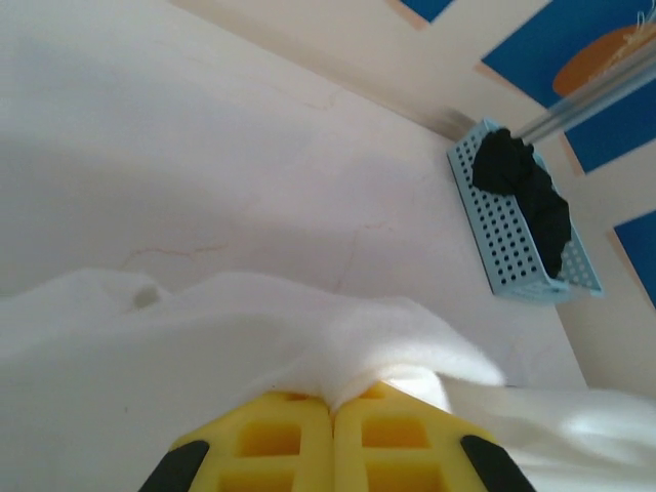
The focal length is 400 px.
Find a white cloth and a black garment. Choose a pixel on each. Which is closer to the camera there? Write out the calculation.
White cloth: at (117, 364), depth ~ 24.0 cm
Black garment: at (506, 169), depth ~ 57.0 cm
Depths: 24.0 < 57.0
Closer: white cloth
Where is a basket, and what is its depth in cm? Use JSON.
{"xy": [516, 272], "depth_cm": 55.8}
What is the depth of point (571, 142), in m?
0.764
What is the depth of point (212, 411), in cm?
25.6
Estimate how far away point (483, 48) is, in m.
0.584
